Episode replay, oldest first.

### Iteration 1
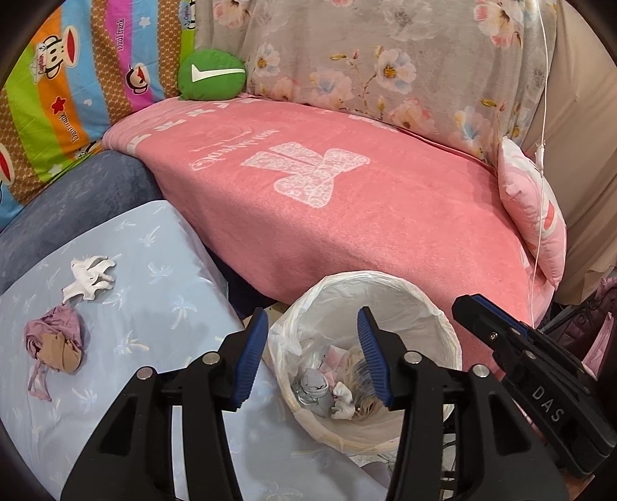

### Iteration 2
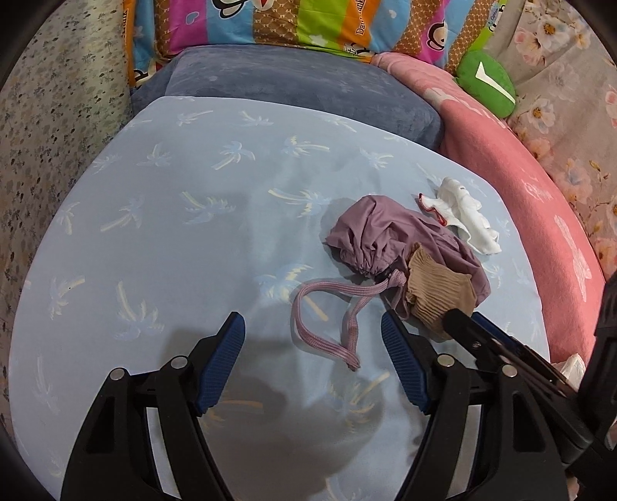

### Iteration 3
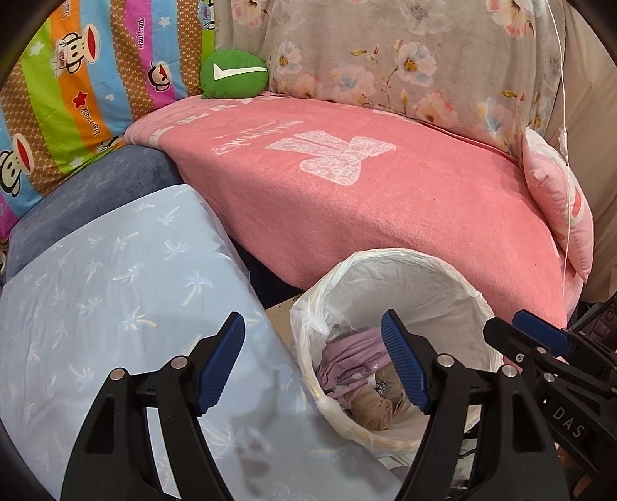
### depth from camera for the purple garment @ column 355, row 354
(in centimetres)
33.4 centimetres

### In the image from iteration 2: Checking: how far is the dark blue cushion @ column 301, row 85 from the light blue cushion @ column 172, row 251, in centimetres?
40.0 centimetres

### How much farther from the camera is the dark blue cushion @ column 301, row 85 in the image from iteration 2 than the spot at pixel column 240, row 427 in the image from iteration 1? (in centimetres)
18.5 centimetres

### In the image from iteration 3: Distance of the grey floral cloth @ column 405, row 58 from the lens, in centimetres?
58.2 centimetres

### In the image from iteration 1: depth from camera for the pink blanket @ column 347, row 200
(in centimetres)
41.8 centimetres

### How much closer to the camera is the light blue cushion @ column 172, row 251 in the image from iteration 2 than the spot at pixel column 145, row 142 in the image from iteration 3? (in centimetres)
46.2 centimetres

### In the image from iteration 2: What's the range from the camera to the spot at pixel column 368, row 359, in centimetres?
15.2 centimetres

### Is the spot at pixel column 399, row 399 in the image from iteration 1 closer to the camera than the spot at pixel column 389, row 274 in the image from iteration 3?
Yep

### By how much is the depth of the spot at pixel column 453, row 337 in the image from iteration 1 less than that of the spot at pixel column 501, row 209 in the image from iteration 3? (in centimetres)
9.2 centimetres

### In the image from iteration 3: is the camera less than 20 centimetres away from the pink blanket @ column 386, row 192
Nope

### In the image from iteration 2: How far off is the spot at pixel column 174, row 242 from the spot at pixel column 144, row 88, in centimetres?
66.7 centimetres

